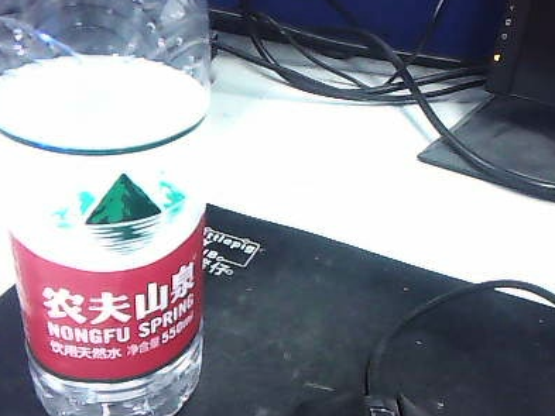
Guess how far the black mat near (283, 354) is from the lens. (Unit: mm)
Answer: The depth is 279 mm.
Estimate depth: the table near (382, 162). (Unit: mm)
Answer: Looks like 429 mm.
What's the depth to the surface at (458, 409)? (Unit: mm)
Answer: Looks like 260 mm.
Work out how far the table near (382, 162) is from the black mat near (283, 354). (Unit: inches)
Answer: About 7.4 in apart.
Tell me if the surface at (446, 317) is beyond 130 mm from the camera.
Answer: yep
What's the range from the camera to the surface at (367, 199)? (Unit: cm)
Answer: Looks like 39.0 cm.
